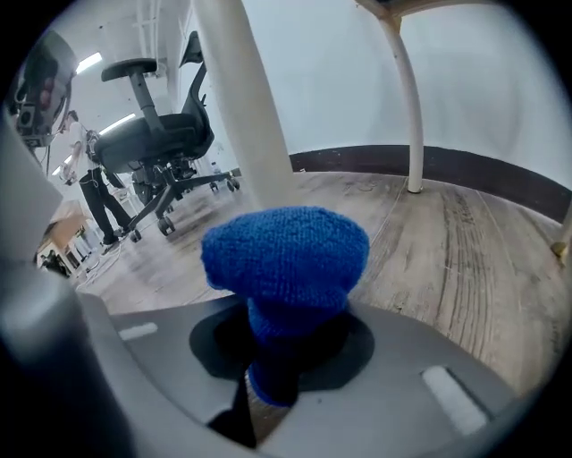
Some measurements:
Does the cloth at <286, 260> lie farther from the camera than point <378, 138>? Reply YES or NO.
NO

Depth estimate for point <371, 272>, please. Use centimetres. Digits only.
12.6

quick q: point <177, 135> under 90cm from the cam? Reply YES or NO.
YES

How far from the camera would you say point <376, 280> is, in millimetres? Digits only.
116

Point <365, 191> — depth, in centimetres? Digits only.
28.0

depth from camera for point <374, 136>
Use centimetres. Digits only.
31.5

